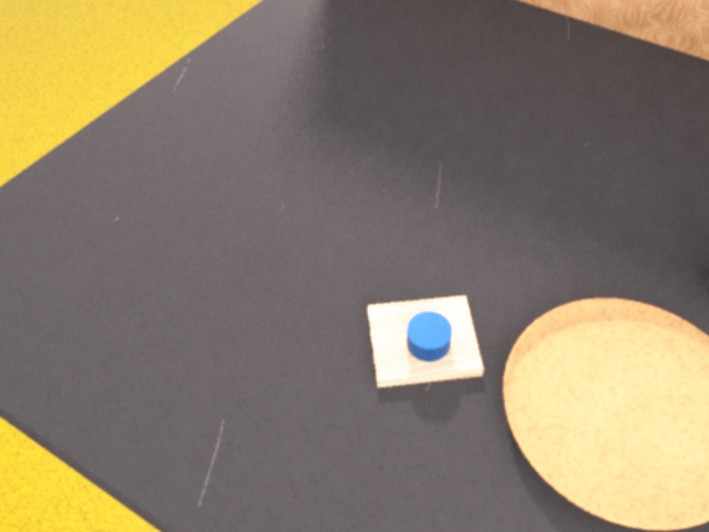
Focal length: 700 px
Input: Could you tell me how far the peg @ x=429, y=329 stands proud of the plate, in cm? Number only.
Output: 1.9
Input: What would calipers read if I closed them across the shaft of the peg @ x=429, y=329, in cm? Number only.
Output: 3.5
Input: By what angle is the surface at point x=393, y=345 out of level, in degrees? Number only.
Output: 0
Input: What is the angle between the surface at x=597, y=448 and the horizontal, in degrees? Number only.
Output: 0
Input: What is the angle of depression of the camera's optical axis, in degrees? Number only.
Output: 51
